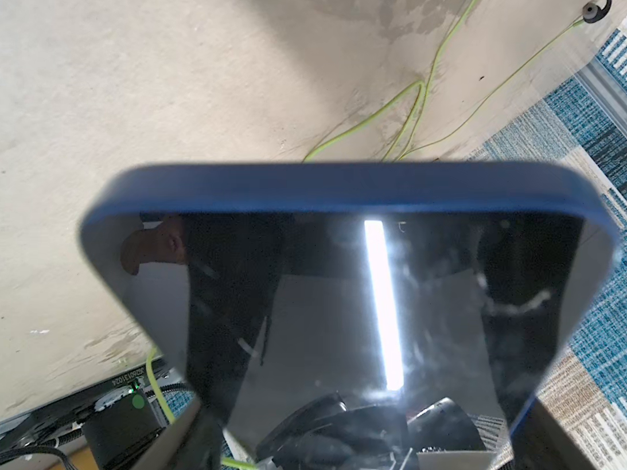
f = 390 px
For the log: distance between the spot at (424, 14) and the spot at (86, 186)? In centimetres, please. 15.8 centimeters
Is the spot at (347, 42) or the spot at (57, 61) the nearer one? the spot at (57, 61)
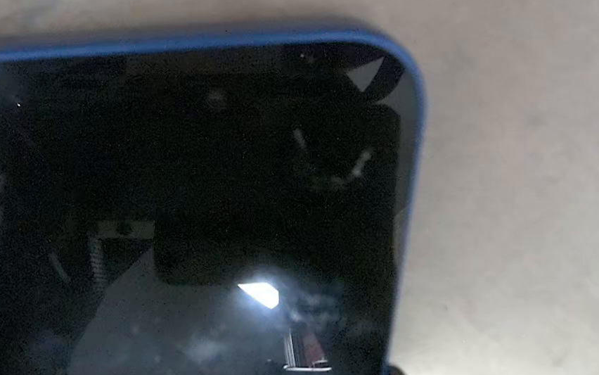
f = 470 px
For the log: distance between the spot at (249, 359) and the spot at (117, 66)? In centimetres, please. 5.1 centimeters
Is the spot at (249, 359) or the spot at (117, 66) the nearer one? the spot at (117, 66)
